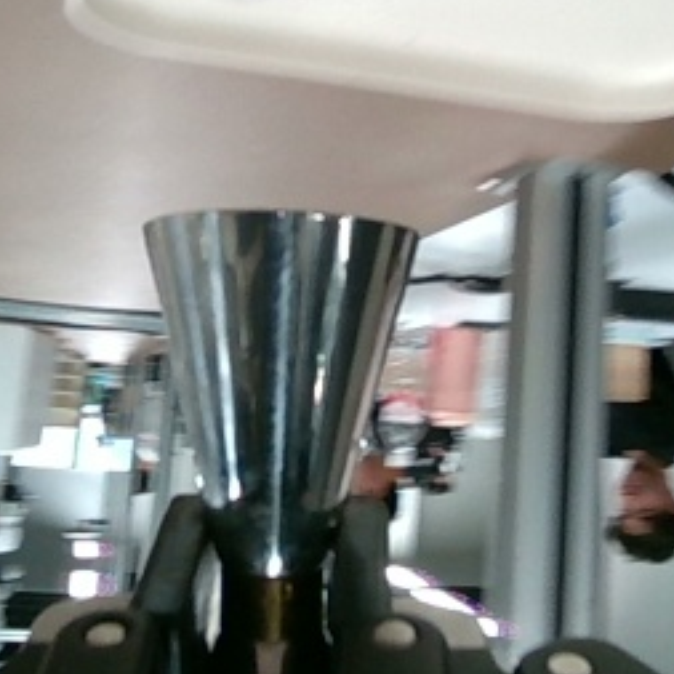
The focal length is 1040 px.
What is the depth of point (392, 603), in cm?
12.8
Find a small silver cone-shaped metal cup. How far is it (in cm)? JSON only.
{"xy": [281, 299], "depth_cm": 13.8}
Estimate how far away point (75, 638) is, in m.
0.117
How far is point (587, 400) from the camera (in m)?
0.493
